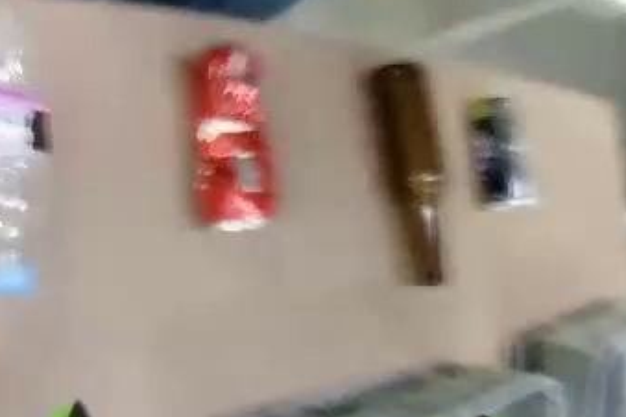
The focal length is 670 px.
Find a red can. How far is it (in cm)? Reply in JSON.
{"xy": [231, 163], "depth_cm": 44.3}
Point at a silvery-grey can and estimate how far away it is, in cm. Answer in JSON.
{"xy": [493, 150], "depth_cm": 62.4}
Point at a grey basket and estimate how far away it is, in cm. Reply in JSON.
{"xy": [610, 357], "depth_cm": 56.2}
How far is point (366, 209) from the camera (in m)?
0.561
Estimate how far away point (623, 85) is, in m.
2.684
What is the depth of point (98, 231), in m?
0.436
